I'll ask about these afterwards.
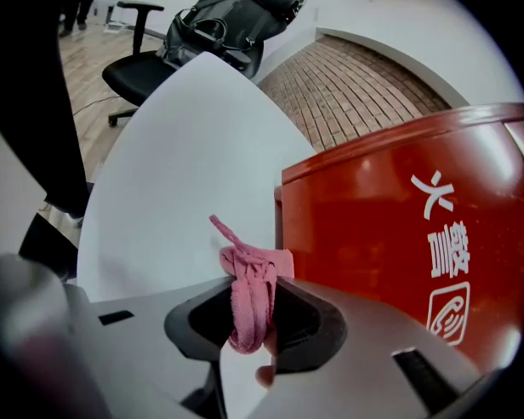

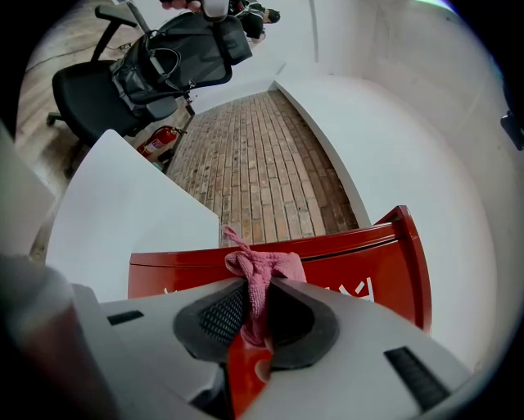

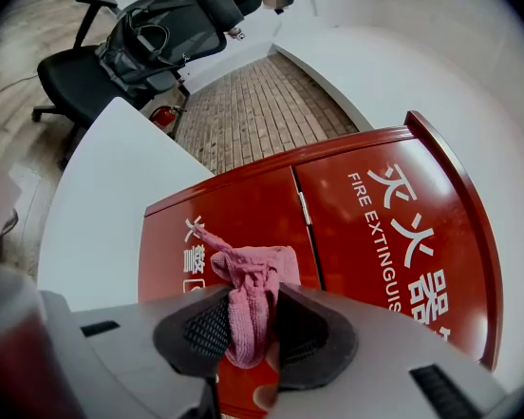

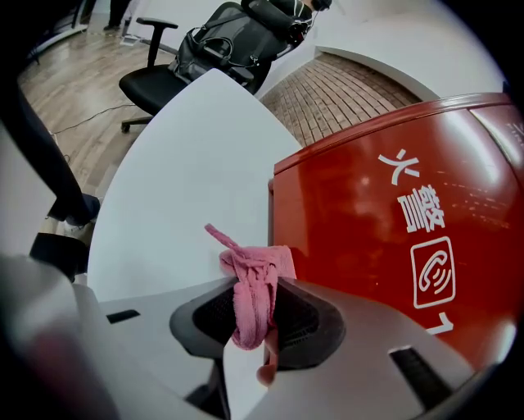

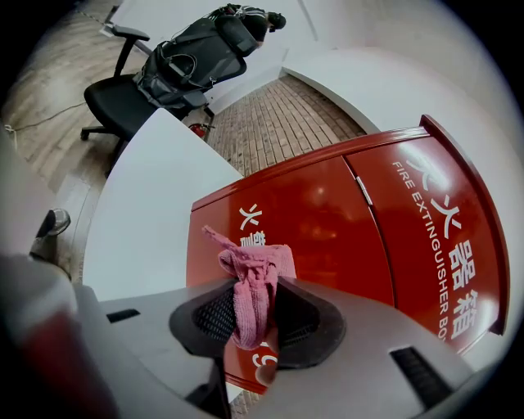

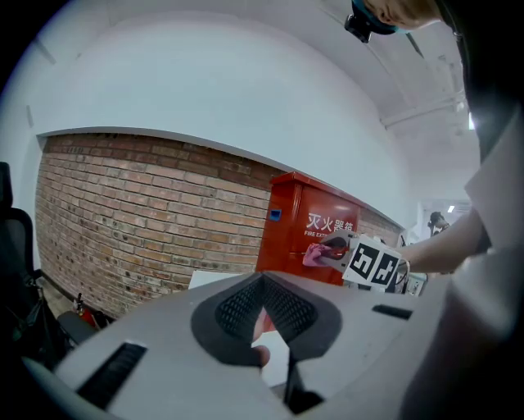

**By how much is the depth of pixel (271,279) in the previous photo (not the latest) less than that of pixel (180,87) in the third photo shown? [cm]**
147.0

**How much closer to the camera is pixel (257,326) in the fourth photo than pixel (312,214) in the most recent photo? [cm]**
26.6

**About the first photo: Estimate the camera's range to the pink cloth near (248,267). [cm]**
9.4

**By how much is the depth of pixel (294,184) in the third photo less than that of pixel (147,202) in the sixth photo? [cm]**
37.4

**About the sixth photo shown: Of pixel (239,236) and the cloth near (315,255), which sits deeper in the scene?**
pixel (239,236)

